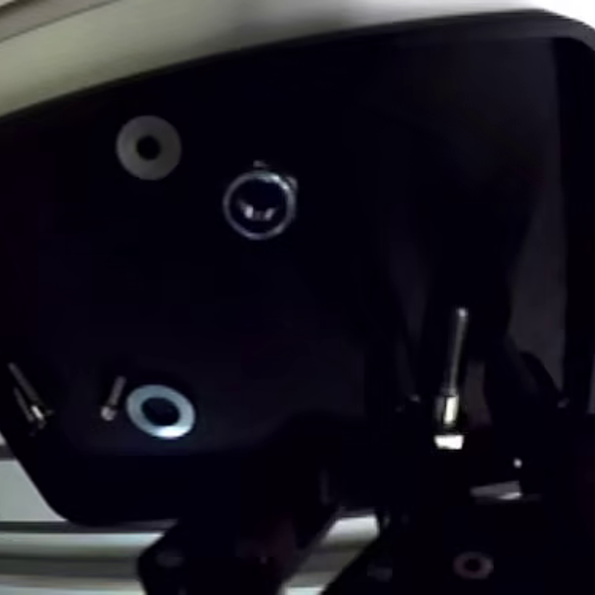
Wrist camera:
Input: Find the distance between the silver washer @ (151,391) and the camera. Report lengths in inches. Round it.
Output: 7in
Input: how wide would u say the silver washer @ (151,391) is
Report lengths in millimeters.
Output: 24mm
